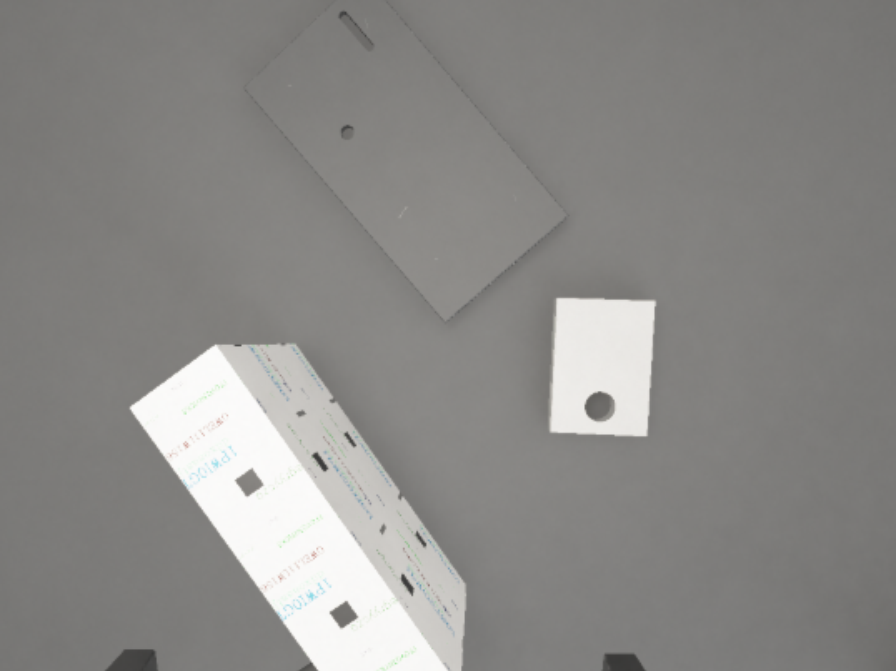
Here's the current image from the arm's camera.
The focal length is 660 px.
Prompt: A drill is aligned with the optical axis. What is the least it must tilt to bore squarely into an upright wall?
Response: Approx. 87°

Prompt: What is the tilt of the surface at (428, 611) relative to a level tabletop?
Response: Approx. 90°

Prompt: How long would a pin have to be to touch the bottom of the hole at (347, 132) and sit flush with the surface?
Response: Approx. 0.5 cm

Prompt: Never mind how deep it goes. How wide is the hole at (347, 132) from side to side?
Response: Approx. 0.7 cm

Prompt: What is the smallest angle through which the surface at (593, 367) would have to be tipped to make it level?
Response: Approx. 0°

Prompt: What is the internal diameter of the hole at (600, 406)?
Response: Approx. 1.6 cm

